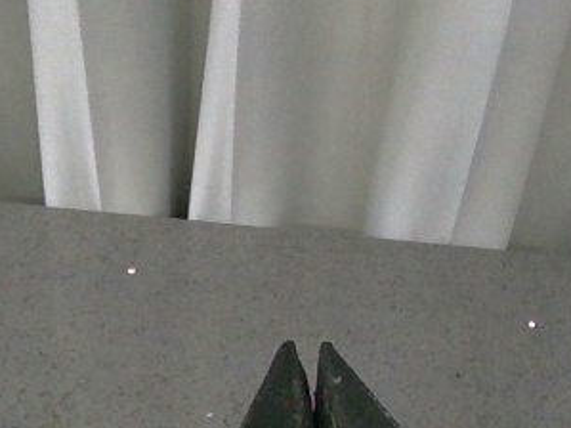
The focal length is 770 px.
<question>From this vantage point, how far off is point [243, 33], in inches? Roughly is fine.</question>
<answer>22</answer>
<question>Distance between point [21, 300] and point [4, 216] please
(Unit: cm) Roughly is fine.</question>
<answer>12</answer>
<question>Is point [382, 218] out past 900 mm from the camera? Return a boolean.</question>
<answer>False</answer>
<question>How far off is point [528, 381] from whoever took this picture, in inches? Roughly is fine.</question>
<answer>21</answer>
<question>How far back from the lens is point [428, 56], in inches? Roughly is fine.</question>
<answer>23</answer>
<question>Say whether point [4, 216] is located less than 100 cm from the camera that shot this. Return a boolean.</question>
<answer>True</answer>
